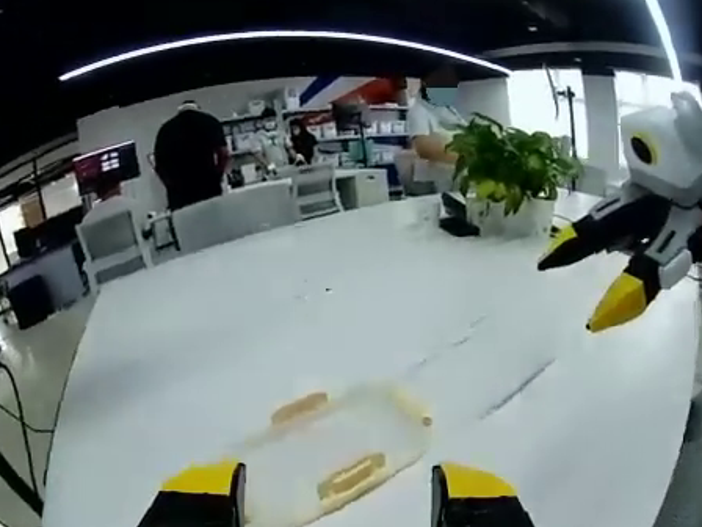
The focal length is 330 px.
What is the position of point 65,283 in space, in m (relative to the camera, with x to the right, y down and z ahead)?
(-3.627, 0.080, 3.067)

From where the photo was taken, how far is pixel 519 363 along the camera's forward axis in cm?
35.2

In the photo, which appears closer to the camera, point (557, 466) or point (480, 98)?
point (557, 466)

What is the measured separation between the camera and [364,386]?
13.77 inches

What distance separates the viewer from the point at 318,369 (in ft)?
1.27

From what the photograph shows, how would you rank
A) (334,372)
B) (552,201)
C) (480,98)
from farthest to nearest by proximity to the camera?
(480,98) > (552,201) > (334,372)

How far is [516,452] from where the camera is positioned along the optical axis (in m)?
0.23

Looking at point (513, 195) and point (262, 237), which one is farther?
point (262, 237)

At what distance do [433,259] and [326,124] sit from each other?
518.4 centimetres

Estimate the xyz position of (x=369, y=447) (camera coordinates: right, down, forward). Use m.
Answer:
(0.017, 0.165, 0.267)

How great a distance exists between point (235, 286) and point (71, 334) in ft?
9.74

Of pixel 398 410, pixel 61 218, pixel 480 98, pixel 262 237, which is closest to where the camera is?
pixel 398 410

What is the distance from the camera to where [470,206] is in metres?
0.94

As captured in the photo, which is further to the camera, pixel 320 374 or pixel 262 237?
pixel 262 237

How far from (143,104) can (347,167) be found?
365.4 centimetres

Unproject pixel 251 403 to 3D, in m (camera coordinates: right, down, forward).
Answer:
(-0.112, 0.155, 0.336)

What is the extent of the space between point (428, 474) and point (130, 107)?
20.150 ft

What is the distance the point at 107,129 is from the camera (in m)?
4.08

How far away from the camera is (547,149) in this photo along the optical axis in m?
0.70

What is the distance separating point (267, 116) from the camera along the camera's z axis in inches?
218.73

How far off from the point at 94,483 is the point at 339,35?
17.372ft

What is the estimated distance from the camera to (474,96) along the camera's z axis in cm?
611.2

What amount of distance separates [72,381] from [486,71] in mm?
7453
